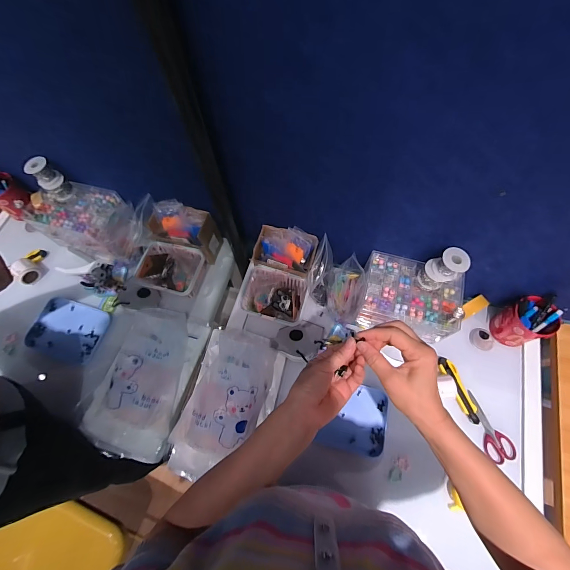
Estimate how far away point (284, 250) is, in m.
0.716
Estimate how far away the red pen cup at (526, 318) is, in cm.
74.4
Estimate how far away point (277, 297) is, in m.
0.759
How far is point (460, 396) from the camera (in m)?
0.729
